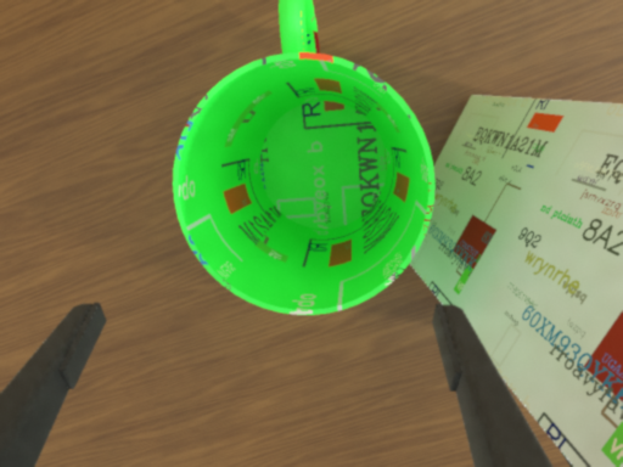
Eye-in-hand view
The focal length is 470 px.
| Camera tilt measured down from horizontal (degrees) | 76° |
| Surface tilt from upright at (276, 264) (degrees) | 3° |
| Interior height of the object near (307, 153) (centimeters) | 11 centimeters |
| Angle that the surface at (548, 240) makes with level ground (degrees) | 78° |
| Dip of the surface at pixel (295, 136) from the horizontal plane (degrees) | 0° |
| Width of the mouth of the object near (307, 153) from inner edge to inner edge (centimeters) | 9 centimeters |
